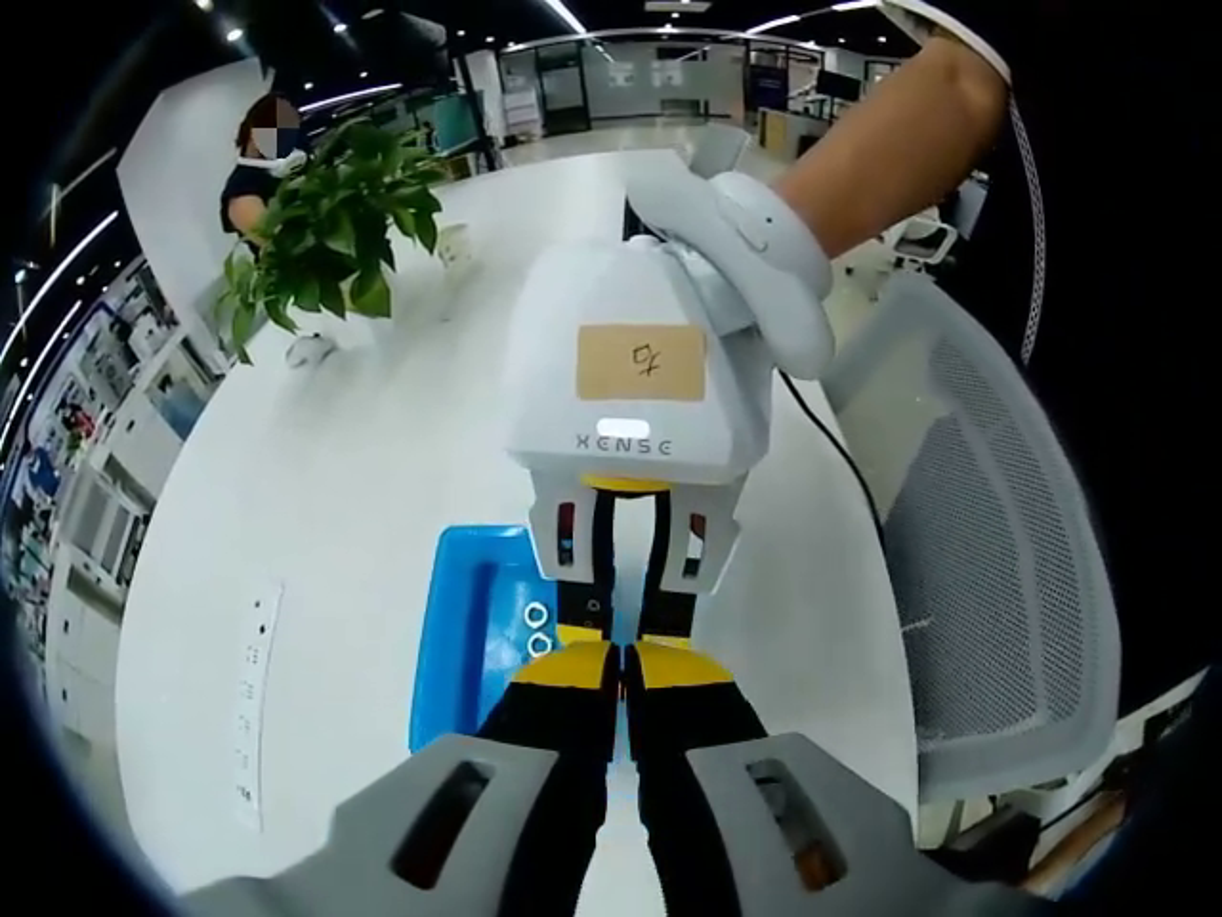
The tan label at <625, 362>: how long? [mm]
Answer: 26
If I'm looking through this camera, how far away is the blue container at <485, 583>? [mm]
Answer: 294
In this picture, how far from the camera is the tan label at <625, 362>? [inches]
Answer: 3.1
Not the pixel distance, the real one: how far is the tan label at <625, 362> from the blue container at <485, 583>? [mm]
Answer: 266
